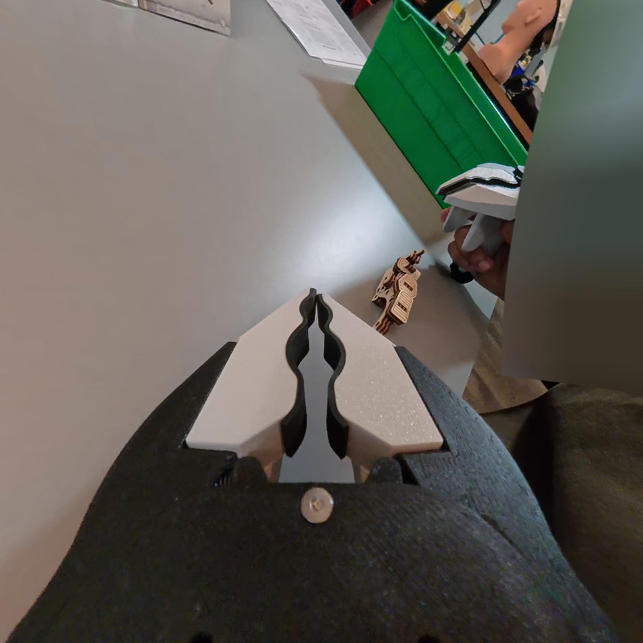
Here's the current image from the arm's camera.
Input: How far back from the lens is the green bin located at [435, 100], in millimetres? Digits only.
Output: 362
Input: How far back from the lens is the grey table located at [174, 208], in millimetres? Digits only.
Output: 163
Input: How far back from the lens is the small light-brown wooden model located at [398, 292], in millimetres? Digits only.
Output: 196
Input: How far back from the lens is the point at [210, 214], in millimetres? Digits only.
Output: 176
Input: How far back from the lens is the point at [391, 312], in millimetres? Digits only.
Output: 185
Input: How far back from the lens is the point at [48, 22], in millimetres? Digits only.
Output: 165
